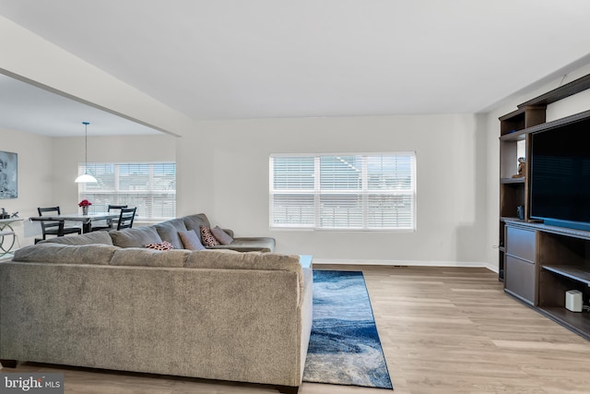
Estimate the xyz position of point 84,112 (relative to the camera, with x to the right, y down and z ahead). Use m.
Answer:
(-3.34, -1.34, 4.95)

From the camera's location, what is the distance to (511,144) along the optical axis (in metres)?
4.30

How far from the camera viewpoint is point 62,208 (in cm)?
720

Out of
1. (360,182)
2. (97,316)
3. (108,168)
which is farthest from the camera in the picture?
(108,168)

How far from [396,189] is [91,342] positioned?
4578mm

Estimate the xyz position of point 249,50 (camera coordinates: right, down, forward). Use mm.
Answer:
(-402, -1291, 2750)

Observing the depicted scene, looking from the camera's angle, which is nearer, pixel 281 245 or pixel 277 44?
pixel 277 44

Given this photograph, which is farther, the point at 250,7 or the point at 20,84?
the point at 20,84

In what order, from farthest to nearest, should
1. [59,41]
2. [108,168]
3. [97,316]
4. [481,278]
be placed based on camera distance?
[108,168]
[481,278]
[59,41]
[97,316]

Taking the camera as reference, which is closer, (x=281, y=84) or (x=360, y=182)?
(x=281, y=84)

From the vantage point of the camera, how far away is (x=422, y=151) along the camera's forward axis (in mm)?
5168

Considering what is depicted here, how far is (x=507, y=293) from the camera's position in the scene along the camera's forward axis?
379cm

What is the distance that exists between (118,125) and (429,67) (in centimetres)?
544

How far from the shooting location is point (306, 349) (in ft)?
7.45

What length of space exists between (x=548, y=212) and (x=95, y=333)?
14.0ft

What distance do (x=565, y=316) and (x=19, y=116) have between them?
806 cm

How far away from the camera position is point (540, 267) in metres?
3.26

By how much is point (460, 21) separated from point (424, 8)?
37 centimetres

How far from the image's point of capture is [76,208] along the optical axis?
23.5ft

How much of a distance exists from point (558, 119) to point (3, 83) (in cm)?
623

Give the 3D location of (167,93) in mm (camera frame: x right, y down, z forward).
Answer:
(-1650, -1334, 4035)

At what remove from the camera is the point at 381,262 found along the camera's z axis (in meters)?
5.27

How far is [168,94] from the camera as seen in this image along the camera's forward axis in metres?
4.07
